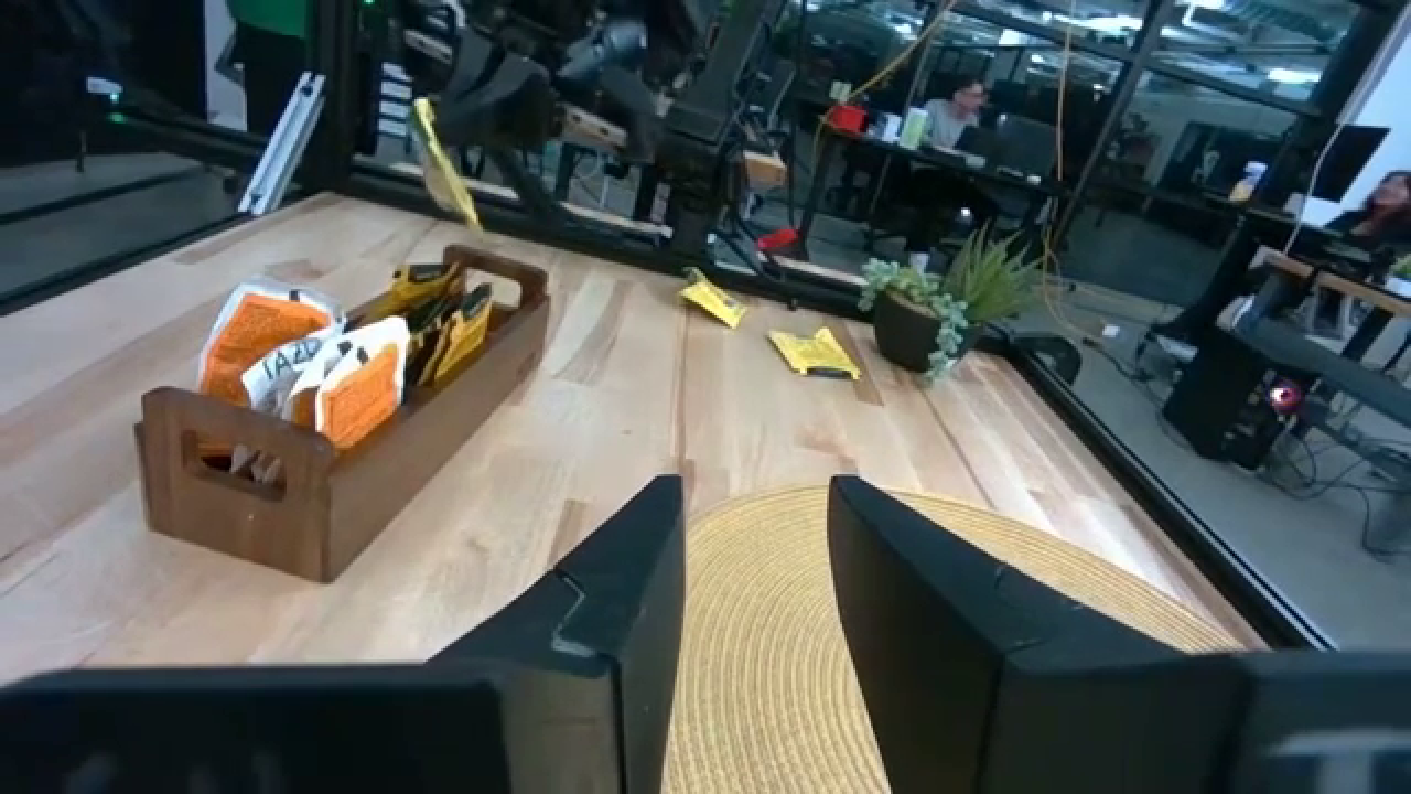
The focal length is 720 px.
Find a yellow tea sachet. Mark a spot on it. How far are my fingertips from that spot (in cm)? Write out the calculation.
Where the fingertips would meet: at (769, 516), depth: about 10.9 cm
Yellow tea sachet: at (702, 294), depth: about 66.5 cm
Ahead = object depth - fingertip depth = 66.5 - 10.9 = 55.6 cm
Right of the fingertips: about -0.9 cm
Down from the fingertips: about -11.1 cm
Distance = sqrt(ahead^2 + right^2 + down^2) = sqrt(55.6^2 + (-0.9)^2 + (-11.1)^2) = 56.7 cm
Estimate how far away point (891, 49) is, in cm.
388.7
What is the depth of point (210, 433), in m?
0.254
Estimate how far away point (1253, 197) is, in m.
3.531
